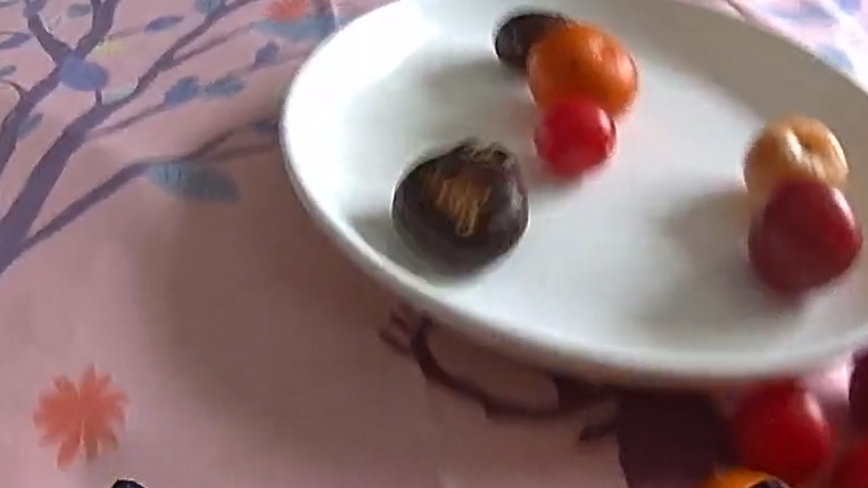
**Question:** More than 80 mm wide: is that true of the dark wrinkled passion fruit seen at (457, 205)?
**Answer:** No

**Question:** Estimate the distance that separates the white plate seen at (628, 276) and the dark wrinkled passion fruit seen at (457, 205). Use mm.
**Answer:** 62 mm

